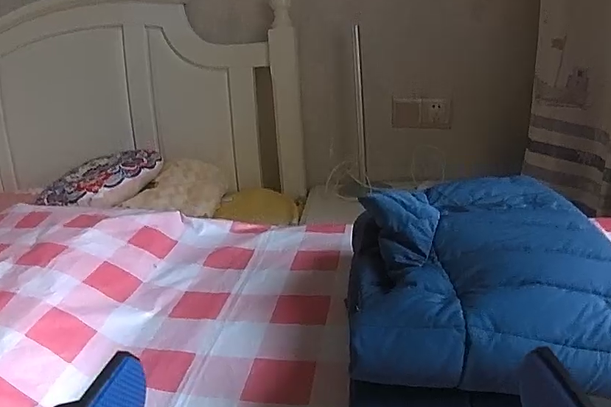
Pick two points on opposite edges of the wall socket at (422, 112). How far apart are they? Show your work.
Actual size ≈ 17.5 cm
Edges: (392, 112), (452, 112)
Size in pixels = 452 - 392 = 60 px
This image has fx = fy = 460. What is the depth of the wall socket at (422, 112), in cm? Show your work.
Distance from the camera = focal length × actual size / size in pixels = 460 × 17.5 / 60 = 134.2 cm
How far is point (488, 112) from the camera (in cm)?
124.8
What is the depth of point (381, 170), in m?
1.325
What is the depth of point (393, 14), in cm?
116.3
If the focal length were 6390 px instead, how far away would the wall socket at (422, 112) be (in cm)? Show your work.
Distance from the camera = focal length × actual size / size in pixels = 6390 × 17.5 / 60 = 1863.8 cm
